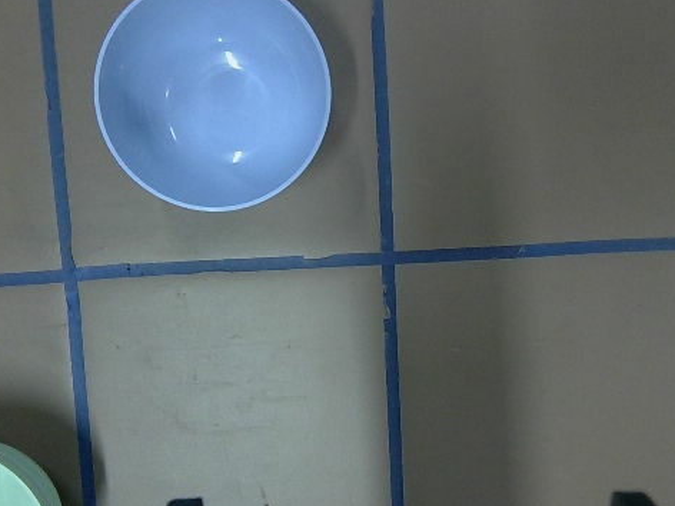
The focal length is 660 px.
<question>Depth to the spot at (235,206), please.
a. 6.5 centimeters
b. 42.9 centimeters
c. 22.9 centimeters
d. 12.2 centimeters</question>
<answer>b</answer>
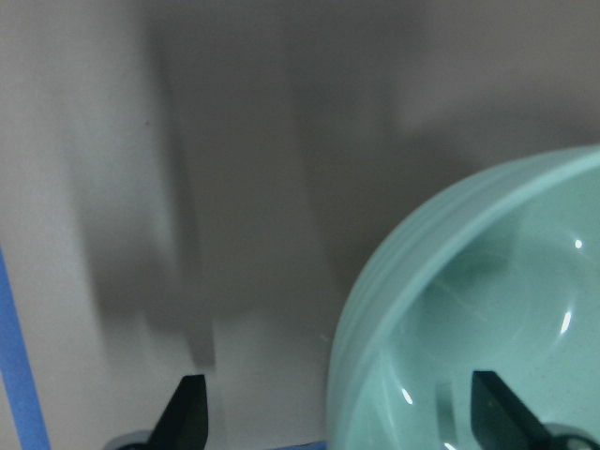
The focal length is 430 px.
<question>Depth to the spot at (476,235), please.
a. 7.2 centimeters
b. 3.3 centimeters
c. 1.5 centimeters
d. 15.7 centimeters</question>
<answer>d</answer>
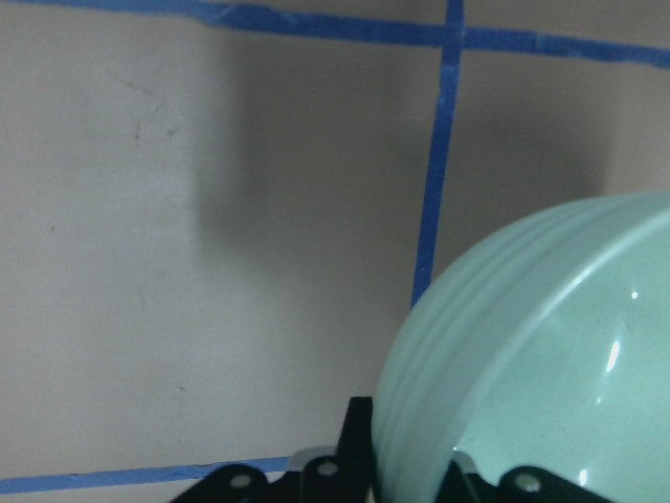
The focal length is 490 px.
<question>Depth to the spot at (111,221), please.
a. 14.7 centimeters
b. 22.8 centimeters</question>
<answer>b</answer>
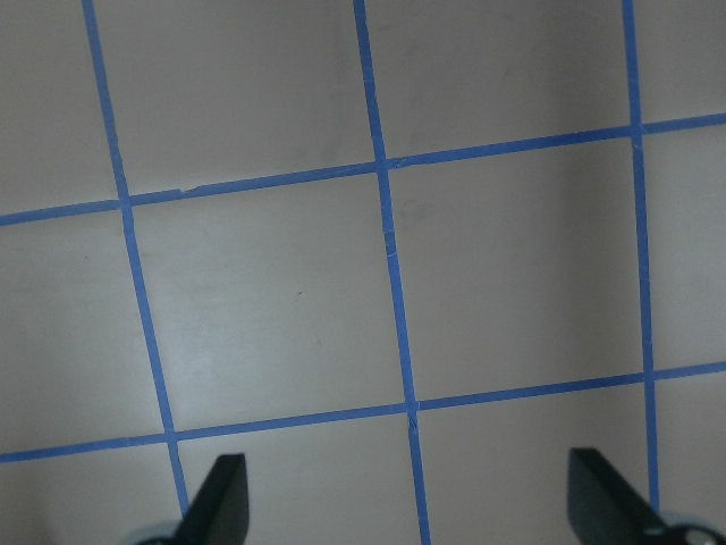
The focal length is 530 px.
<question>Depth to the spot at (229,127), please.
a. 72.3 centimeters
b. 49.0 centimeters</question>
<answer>b</answer>
